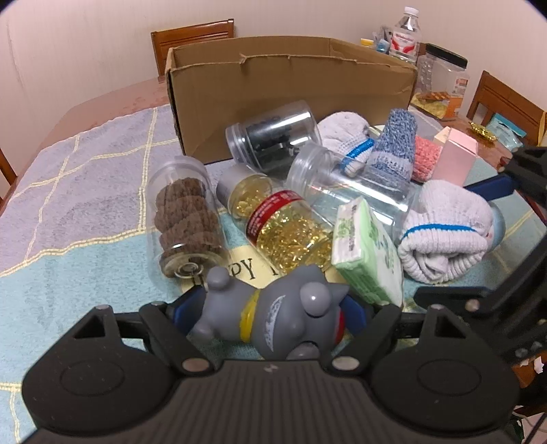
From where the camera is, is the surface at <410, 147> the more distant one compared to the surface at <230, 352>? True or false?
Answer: True.
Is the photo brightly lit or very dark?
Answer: Brightly lit
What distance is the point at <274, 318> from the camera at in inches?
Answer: 4.2
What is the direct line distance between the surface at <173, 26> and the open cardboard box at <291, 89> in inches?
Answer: 44.0
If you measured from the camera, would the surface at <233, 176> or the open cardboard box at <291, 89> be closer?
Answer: surface at <233, 176>
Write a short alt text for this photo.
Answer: A black gripper in front of a pile of jars and small bundles on a cloth-covered table, with a cardboard box behind.
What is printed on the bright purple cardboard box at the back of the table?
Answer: The cardboard box is brown, not purple.
